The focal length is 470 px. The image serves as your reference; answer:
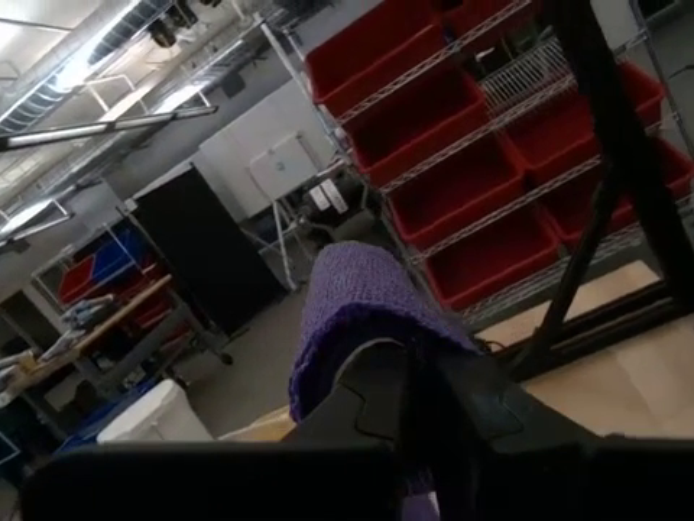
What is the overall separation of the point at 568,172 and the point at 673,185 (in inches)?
15.24

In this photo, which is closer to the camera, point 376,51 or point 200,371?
point 376,51

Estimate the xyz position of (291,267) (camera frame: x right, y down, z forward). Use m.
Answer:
(-0.596, 0.072, 5.153)

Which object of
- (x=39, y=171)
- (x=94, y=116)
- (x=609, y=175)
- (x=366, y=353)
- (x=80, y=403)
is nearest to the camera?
(x=366, y=353)

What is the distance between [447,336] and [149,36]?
506.4cm

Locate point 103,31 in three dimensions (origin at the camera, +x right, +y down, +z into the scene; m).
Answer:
(-1.797, -1.696, 3.557)

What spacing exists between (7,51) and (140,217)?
5.116ft

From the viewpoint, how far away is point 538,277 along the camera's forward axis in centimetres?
195.4

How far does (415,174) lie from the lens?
1895 mm

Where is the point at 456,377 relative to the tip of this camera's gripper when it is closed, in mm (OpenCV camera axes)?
(2, -1, -33)

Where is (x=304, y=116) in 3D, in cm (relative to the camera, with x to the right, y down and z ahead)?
(-41.3, -141.9, 466.3)

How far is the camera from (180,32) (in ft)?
14.316

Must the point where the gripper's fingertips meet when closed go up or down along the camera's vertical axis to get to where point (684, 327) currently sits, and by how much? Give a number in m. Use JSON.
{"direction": "down", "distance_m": 0.068}

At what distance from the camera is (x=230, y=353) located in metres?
4.355

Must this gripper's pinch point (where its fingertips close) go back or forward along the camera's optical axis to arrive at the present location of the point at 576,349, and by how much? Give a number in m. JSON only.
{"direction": "forward", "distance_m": 0.540}

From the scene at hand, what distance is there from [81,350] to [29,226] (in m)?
2.685

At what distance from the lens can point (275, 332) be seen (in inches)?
165.15

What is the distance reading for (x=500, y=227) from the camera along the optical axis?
6.624 feet

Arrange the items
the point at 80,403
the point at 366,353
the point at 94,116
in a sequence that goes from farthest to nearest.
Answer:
the point at 94,116, the point at 80,403, the point at 366,353

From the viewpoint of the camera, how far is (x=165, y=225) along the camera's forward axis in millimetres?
4545

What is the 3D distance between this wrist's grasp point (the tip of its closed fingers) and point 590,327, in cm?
66.1

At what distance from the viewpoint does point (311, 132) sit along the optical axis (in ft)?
15.391

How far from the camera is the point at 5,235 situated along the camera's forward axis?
198.40 inches

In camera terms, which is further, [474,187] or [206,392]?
[206,392]

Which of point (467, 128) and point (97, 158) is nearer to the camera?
point (467, 128)

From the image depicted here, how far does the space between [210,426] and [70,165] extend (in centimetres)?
328.1

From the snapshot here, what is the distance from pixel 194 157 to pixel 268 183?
2.736ft
